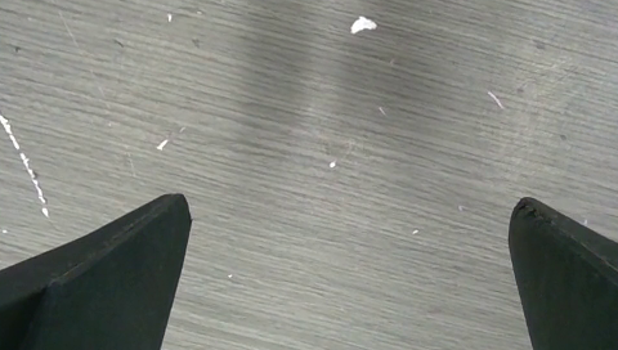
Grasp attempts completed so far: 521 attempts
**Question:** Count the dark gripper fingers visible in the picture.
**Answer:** There are two dark gripper fingers.

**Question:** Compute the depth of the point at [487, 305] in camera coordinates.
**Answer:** roughly 0.263 m

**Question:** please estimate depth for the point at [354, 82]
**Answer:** roughly 0.238 m

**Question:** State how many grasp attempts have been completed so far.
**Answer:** 521 grasp attempts have been completed so far.

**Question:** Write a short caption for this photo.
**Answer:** An open gripper hovers above a worn, streaked grey surface.

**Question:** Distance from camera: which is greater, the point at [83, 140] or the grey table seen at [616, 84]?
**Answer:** the point at [83, 140]

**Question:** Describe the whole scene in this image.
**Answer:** A grey surface with fine streaks like wood grain fills the view, marked with scattered white specks and scratches. Two dark gripper fingers reach in from the lower left and lower right corners. Nothing is held between them.

